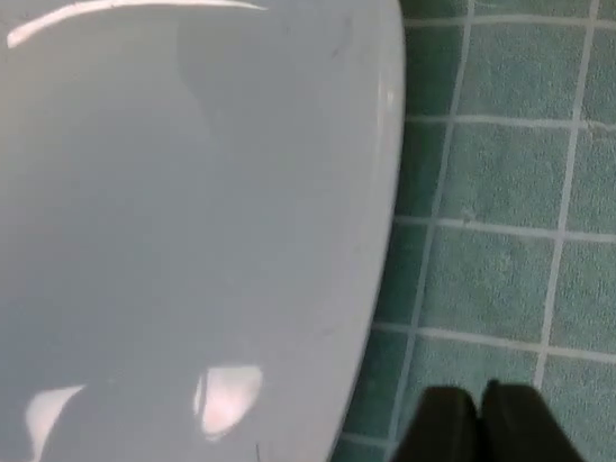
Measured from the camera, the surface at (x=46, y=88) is 0.462 m away.
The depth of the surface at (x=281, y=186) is 0.393 m.
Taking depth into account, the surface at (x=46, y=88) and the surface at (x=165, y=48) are 0.061 m apart.
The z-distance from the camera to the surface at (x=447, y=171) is 0.368 m.
